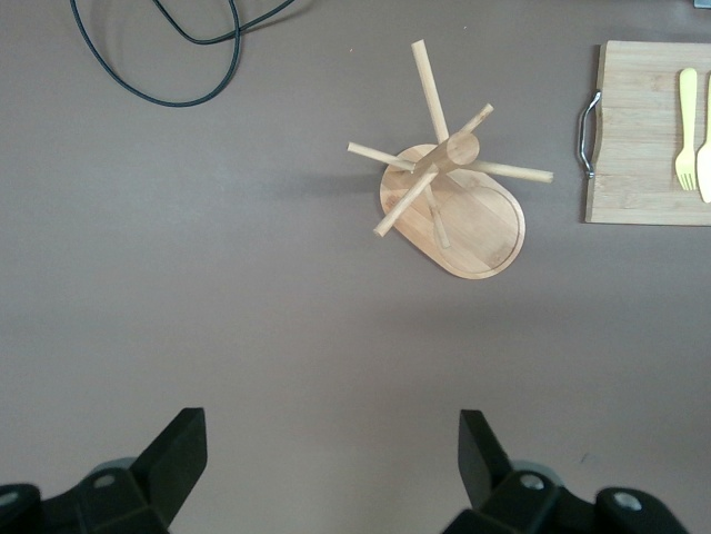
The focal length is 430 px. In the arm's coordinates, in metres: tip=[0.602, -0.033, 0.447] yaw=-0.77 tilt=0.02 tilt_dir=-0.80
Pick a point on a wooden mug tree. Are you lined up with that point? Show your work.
Wooden mug tree: pixel (433, 214)
Going straight down, the gripper lands at: (346, 287)
Error right in the image ≈ 0.100 m
Error up in the image ≈ 0.096 m
Image right, in the arm's axes = (cos(yaw), sin(yaw)) = (cos(-0.77), sin(-0.77)) = (0.718, -0.696)
Image up, in the arm's axes = (-sin(yaw), cos(yaw)) = (0.696, 0.718)
Move = error right × image right + error up × image up = 0.100 × (0.718, -0.696) + 0.096 × (0.696, 0.718) = (0.139, -0.001) m
Target = tip + move = (0.602, -0.033) + (0.139, -0.001) = (0.741, -0.034) m
Length of the move = √(0.139² + (-0.001)²) = 0.139 m
Lined up (within 0.02 m)? 0.139 ≥ 0.02, so no
